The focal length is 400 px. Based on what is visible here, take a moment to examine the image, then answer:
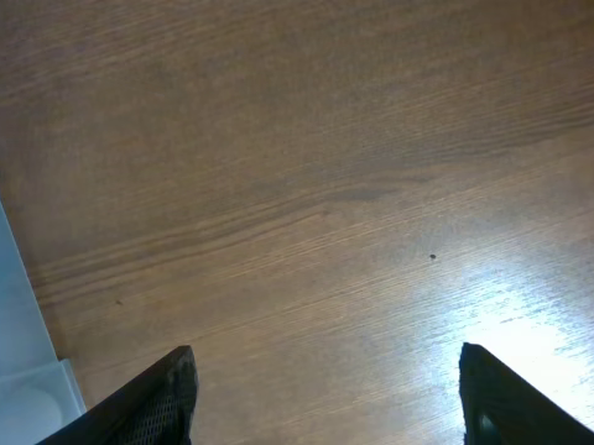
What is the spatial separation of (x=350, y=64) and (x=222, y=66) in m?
0.110

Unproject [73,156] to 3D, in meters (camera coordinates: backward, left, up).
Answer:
(-0.348, 0.188, 0.056)

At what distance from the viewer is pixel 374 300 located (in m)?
0.361

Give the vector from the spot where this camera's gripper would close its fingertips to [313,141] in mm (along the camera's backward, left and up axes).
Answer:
(-254, -10, 105)

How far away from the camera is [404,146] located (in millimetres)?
349

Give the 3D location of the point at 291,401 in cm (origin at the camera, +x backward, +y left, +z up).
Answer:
(-36.9, 0.4, -16.4)

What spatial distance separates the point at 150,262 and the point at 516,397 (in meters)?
0.333

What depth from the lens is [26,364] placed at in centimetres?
34.9

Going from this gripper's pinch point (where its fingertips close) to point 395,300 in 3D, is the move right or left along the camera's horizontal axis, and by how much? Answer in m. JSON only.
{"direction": "right", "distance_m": 0.085}

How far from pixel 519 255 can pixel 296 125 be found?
0.235 meters

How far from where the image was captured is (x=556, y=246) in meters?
0.358

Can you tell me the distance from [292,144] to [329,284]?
0.422 feet

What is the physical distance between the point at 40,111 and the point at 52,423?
10.19 inches

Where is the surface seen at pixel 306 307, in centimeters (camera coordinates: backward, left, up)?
(-36.1, -0.9, -7.6)

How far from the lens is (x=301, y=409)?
0.370m

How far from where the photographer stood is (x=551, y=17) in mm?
341

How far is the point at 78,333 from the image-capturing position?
36.1cm

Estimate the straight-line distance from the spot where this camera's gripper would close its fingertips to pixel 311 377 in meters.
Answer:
0.293

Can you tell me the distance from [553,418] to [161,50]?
365 millimetres

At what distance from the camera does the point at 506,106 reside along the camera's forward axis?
1.139ft

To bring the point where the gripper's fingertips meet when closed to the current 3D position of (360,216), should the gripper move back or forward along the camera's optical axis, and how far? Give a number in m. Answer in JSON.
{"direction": "forward", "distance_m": 0.260}

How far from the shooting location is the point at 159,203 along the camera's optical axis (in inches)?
13.85
